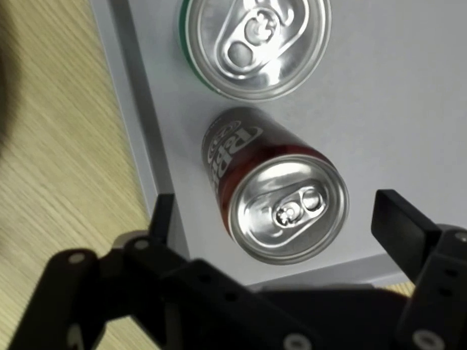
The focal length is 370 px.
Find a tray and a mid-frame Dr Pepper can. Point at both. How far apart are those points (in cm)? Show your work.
Tray: pixel (406, 105), depth ≈ 26.2 cm
Mid-frame Dr Pepper can: pixel (277, 180), depth ≈ 16.5 cm
Difference in the image plane ≈ 12.2 cm
Depth difference = 26.2 − 16.5 = 9.7 cm
Straight-line distance = √(difference in the image plane² + depth difference²) = √(12.2² + 9.7²) = 15.6 cm
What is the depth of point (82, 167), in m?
0.256
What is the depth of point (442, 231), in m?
0.127
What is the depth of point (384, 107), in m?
0.261
